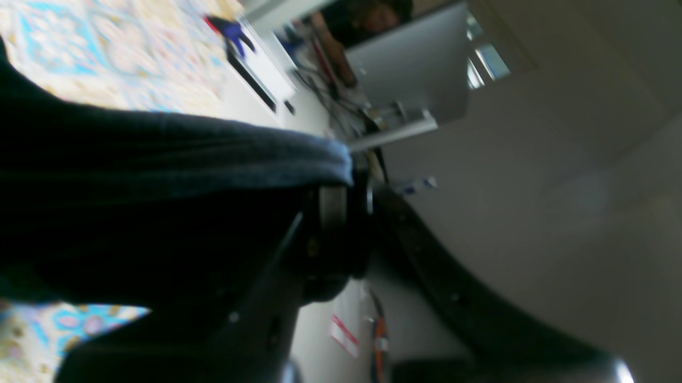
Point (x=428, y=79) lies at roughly 104 cm from the camera.
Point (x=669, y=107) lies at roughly 145 cm from the camera.
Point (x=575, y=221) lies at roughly 146 cm from the camera.
